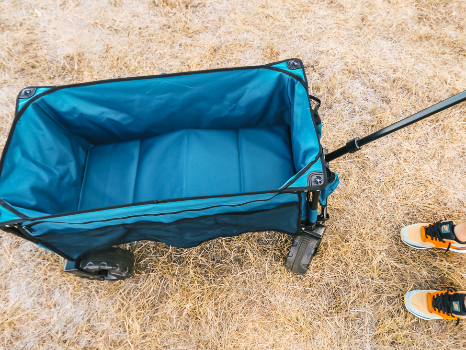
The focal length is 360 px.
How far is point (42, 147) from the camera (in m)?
1.101
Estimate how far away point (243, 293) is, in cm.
129.0
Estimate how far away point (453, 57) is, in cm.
166.3
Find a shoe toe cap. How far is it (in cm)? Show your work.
Pixel: (419, 304)
Edge pixels: (408, 292), (432, 320)
Apparent span = sqrt((432 - 408)^2 + (320 - 292)^2) = 37 px
Physical span ≈ 12.4 cm
Distance from the camera = focal length * physical span / apparent span = 360 * 12.4 / 37 = 120.6 cm
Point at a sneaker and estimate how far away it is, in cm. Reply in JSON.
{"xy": [435, 237], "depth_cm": 127.1}
